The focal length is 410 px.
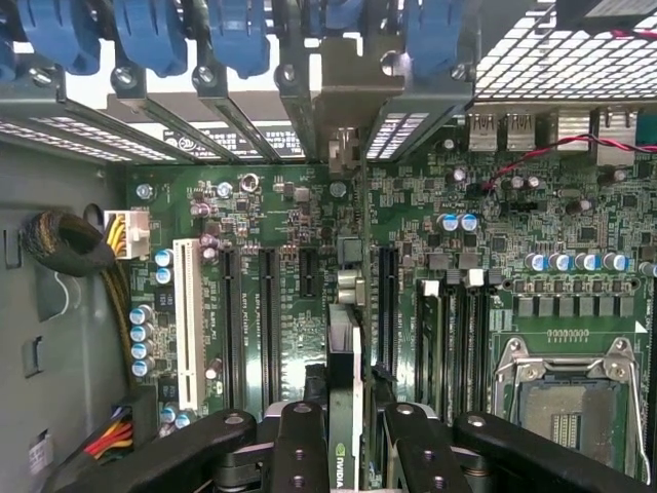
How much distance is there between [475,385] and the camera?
21.3 cm

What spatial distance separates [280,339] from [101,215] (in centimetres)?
11.0

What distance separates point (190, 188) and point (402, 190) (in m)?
0.11

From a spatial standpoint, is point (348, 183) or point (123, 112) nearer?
point (123, 112)

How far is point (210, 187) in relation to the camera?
20.9cm

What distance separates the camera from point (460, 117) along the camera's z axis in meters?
0.18

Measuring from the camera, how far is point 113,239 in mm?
182

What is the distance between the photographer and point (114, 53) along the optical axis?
9.6 centimetres

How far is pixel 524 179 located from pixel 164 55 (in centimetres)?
17.7

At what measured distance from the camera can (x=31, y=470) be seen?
15.5 cm

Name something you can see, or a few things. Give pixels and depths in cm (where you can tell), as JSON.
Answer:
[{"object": "gpu", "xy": [346, 339]}, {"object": "green motherboard", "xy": [461, 266], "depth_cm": 20.8}, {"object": "processor socket", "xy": [561, 407], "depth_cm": 21.2}, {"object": "blue clips", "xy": [242, 37], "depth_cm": 8.5}]

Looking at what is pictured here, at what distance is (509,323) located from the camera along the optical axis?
211 millimetres

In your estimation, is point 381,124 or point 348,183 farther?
point 348,183

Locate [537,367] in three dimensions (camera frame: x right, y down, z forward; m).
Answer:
(0.111, 0.061, 0.211)

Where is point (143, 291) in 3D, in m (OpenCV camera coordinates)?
(-0.097, 0.021, 0.211)

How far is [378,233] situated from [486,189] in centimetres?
5.8

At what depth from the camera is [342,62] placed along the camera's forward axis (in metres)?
0.10
